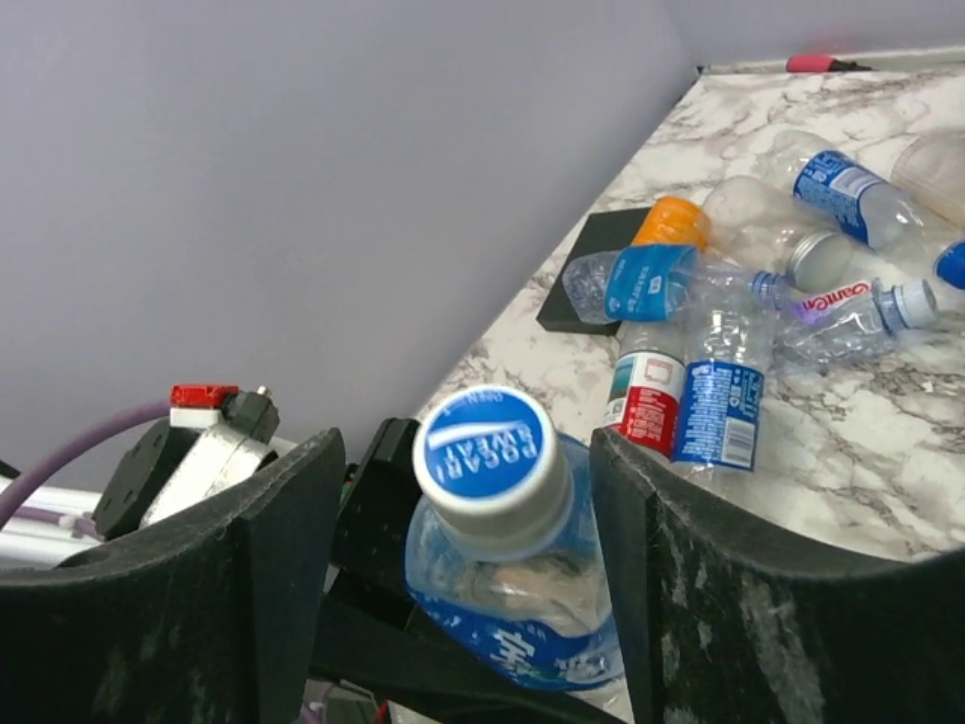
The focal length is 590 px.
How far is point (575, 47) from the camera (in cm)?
73.8
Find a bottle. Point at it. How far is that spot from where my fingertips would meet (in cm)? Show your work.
Where the fingertips would meet: at (463, 444), depth ≈ 14.9 cm
Bottle: at (765, 230), depth ≈ 51.7 cm
Ahead = object depth − fingertip depth = 51.7 − 14.9 = 36.8 cm
Right of the fingertips ≈ 25.0 cm
Down from the fingertips ≈ -13.9 cm
Straight-line distance = √(ahead² + right² + down²) = √(36.8² + 25.0² + (-13.9)²) = 46.6 cm
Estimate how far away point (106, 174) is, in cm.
55.7
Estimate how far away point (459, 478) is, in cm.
11.6
